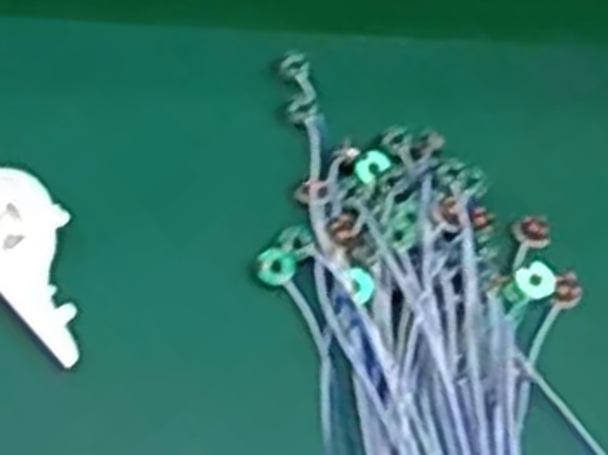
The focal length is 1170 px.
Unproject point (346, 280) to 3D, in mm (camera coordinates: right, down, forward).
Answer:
(19, 24, 561)

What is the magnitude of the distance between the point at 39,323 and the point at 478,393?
0.199 metres

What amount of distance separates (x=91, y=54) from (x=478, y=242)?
22.3 cm

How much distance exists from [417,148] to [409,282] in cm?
8.0

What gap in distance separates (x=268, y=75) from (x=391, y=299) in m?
0.142

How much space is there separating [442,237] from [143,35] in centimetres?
19.3

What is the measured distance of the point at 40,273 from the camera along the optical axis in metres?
0.524

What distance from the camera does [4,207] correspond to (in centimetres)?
53.3

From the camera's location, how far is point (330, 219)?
1.885ft

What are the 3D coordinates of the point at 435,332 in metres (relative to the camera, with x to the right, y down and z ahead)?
(0.059, 0.048, 0.557)

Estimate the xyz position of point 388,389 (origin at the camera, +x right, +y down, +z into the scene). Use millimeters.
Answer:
(37, 72, 541)

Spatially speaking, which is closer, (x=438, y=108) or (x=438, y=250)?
(x=438, y=250)

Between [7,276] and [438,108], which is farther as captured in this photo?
[438,108]

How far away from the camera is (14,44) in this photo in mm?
611

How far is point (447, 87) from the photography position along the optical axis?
64.6 cm

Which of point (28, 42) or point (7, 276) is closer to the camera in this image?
point (7, 276)

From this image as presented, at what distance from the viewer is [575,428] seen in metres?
0.588

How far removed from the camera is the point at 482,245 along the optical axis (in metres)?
0.572

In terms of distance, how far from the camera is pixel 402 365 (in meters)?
0.548

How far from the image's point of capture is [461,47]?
667 mm

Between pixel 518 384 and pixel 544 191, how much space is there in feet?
0.404
